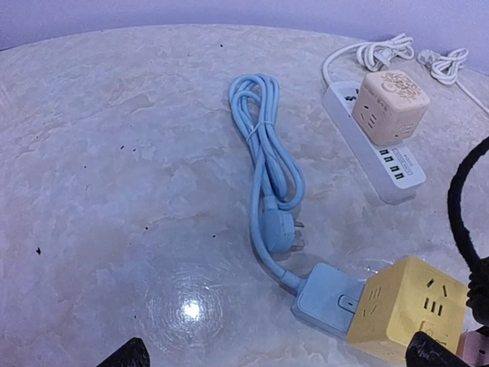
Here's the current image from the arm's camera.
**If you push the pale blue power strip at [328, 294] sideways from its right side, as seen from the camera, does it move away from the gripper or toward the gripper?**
Toward the gripper

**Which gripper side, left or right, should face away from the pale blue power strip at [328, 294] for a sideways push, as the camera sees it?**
Left

